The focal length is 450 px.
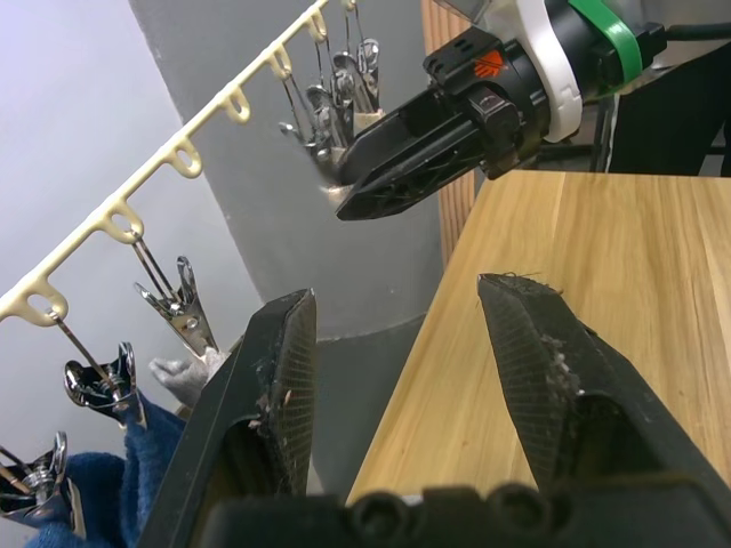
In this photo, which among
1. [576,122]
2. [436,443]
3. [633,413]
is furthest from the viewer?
[436,443]

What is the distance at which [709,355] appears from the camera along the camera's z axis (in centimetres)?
34.0

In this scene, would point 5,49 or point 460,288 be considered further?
point 5,49

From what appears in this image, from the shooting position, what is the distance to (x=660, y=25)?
0.164m

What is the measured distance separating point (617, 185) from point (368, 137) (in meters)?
0.429

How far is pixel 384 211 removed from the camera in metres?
0.195

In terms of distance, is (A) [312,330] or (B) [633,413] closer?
(B) [633,413]

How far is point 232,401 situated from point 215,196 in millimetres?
1115

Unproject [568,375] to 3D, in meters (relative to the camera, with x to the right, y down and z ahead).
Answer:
(0.030, 0.016, 0.066)

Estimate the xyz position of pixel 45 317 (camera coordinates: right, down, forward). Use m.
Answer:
(-0.119, 0.018, 0.163)

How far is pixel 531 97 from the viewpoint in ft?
0.570

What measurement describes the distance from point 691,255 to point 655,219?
61mm

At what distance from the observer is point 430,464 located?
1.038ft

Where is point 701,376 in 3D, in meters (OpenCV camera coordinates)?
(0.247, 0.080, 0.329)

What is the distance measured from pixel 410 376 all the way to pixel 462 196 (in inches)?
10.17

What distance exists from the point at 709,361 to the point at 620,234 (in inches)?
6.35

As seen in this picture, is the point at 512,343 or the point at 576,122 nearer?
the point at 512,343

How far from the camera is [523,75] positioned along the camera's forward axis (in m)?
0.172

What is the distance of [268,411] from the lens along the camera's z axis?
6.4 centimetres

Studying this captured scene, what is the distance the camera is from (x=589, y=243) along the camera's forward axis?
0.456 meters

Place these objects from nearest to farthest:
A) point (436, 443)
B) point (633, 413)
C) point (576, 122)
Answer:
point (633, 413) < point (576, 122) < point (436, 443)

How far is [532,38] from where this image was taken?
167 millimetres

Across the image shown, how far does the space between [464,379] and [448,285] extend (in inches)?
4.28
